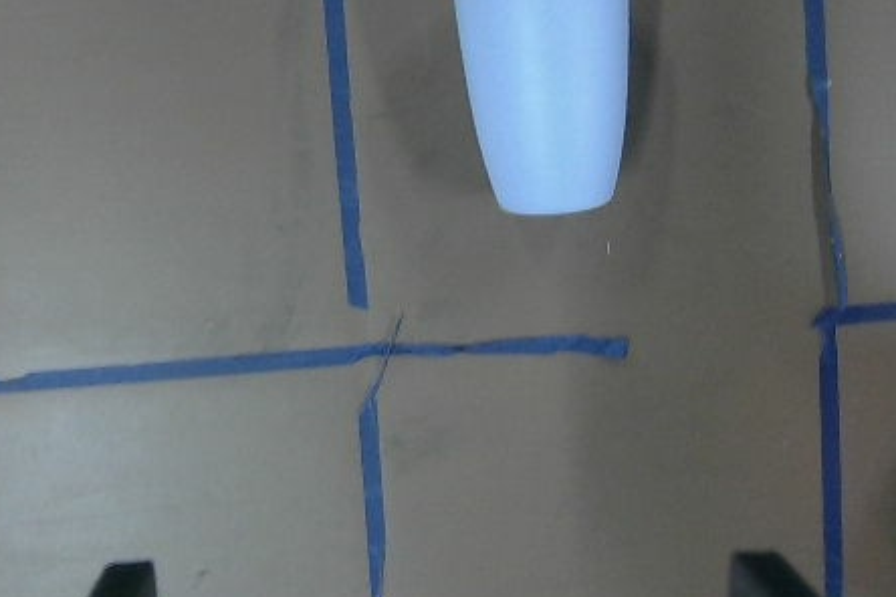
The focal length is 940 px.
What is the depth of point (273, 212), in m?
0.476
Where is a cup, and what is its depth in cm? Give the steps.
Pixel: (539, 31)
Endpoints: (471, 99), (625, 82)
Apparent span = √((625 − 471)² + (99 − 82)²) = 155 px
True span ≈ 6.9 cm
Depth = focal length × true span ÷ apparent span = 940 × 6.9 ÷ 155 = 41.8 cm
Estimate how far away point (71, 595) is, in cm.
49.6
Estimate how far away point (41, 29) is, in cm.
46.7
